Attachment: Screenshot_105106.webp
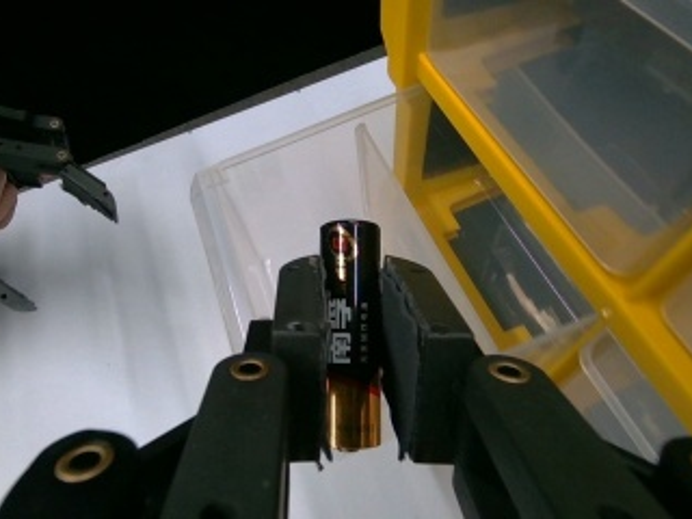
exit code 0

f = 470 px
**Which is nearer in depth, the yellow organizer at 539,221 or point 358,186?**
the yellow organizer at 539,221

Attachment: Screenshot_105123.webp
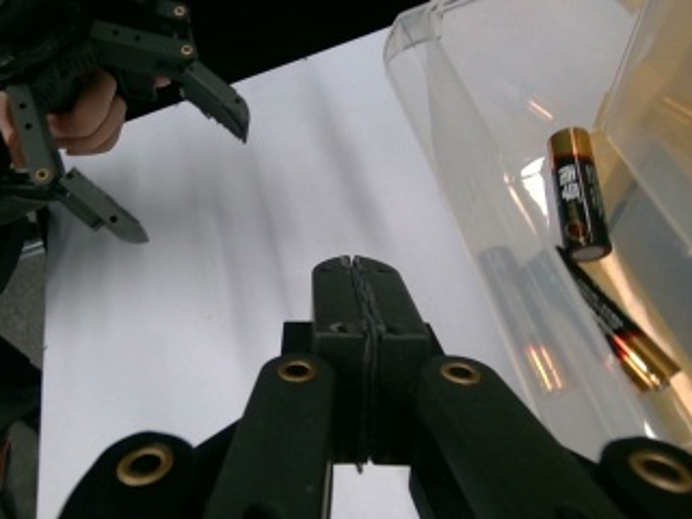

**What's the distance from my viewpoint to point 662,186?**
approximately 20.4 centimetres

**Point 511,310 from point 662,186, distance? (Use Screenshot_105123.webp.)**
approximately 9.9 centimetres

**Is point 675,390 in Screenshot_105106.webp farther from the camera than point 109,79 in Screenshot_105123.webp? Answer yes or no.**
no

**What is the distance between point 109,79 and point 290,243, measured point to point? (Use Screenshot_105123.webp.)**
approximately 15.3 centimetres

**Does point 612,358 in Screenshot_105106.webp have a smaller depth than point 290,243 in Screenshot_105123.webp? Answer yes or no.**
yes

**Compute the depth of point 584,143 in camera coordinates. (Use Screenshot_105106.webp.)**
approximately 13.6 centimetres

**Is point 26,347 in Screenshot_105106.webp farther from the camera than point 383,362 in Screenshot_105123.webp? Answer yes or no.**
yes

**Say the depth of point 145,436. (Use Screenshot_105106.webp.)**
approximately 32.8 centimetres

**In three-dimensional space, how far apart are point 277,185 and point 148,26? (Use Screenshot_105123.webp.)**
approximately 15.6 centimetres

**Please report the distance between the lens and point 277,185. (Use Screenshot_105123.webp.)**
approximately 36.1 centimetres

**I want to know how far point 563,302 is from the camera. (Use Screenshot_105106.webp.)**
approximately 24.1 centimetres

